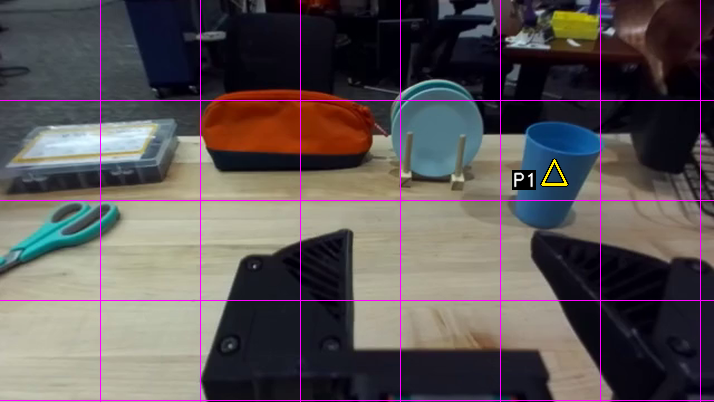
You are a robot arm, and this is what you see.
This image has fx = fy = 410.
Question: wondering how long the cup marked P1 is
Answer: 12 cm

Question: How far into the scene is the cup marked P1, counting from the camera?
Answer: 42 cm

